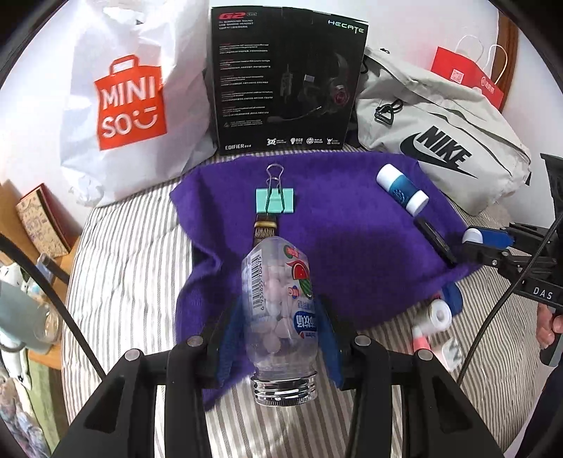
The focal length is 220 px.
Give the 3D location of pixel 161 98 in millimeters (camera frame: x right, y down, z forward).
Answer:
(-118, -147, 158)

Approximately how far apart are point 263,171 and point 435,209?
25.1 centimetres

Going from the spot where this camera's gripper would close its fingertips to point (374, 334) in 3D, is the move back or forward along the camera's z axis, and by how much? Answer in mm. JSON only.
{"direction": "forward", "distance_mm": 41}

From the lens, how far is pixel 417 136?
0.26 m

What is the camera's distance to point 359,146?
0.36 m

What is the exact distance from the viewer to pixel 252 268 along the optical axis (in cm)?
10.3

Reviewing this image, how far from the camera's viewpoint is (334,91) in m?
0.25

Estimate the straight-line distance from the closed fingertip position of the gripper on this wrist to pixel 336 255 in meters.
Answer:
0.10

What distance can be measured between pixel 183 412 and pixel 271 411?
126 mm

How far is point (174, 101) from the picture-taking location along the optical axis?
0.17m

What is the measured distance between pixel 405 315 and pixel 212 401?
191 mm

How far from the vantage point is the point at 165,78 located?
14.5cm

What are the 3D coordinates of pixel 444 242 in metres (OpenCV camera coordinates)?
(0.214, -0.002, 0.217)

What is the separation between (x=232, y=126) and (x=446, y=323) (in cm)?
35.3

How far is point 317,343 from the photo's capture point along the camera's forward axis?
3.72 inches

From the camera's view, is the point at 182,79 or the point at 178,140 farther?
the point at 178,140

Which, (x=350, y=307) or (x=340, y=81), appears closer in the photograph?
(x=350, y=307)

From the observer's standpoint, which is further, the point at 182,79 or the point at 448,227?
the point at 448,227

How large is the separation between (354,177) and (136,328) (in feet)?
1.06

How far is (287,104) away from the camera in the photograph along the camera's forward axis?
0.26 m

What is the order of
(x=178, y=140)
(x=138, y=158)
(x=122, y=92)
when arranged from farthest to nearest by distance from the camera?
(x=178, y=140), (x=138, y=158), (x=122, y=92)

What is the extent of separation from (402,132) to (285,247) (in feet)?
1.03

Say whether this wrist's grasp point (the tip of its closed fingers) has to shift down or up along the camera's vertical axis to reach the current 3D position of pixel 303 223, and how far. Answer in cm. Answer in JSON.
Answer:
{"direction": "up", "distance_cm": 5.7}

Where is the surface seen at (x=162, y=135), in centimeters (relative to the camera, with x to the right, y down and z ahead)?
(-13.0, -12.2, 19.5)

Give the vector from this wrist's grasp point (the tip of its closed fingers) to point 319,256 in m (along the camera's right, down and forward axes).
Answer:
(0.041, -0.022, 0.081)

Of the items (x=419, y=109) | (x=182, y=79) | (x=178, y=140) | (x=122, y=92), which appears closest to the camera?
(x=122, y=92)

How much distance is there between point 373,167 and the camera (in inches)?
11.19
